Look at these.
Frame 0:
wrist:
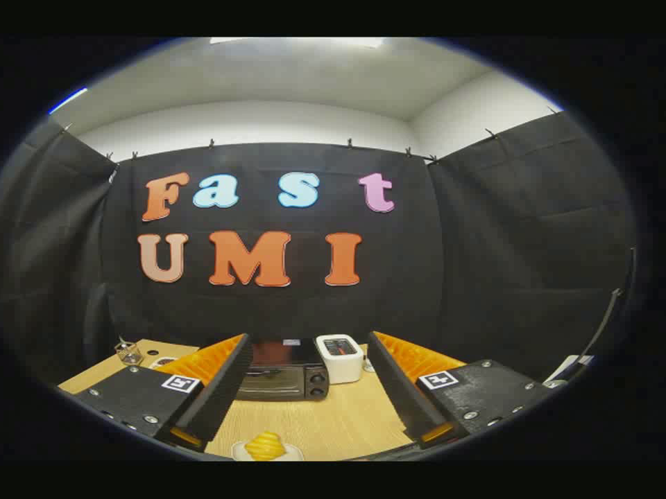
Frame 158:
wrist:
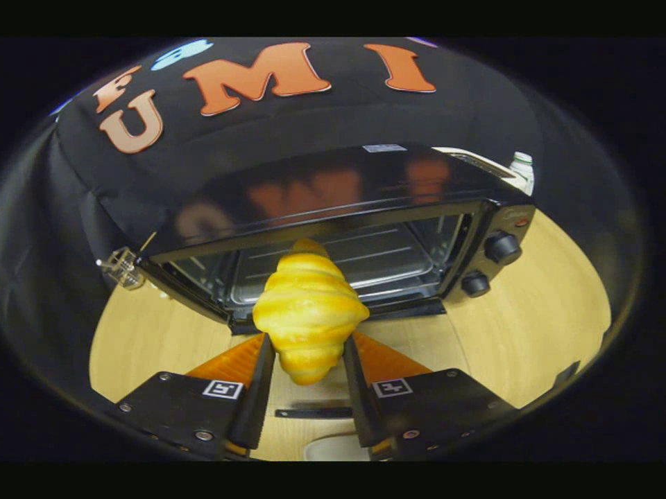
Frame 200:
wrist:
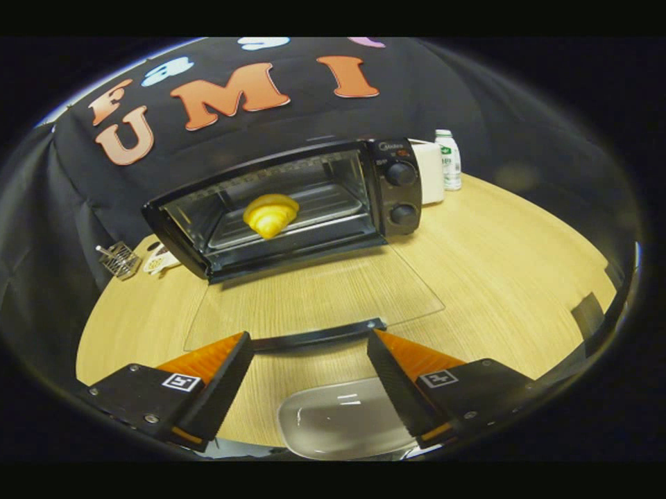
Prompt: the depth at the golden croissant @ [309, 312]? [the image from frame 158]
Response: 12.9 cm

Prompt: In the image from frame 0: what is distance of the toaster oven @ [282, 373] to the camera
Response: 49.4 cm

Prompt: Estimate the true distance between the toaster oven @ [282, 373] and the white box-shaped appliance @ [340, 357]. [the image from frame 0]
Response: 19.0 cm

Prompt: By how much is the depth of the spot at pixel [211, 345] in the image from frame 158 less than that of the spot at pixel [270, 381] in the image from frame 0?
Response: 19.9 cm

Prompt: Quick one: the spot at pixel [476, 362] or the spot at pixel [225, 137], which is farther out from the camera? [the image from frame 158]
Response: the spot at pixel [225, 137]

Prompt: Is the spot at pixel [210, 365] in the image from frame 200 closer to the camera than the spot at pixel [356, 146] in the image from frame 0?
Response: yes

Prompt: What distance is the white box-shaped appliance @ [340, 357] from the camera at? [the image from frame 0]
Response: 60.6 cm

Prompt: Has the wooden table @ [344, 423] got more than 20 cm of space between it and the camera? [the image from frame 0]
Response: yes

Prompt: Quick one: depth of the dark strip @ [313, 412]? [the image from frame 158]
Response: 18.7 cm

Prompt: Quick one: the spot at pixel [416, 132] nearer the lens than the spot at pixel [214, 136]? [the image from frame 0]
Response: no

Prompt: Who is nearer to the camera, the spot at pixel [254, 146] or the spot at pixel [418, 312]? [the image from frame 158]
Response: the spot at pixel [418, 312]

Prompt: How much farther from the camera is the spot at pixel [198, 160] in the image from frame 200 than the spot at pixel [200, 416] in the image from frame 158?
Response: 62.2 cm

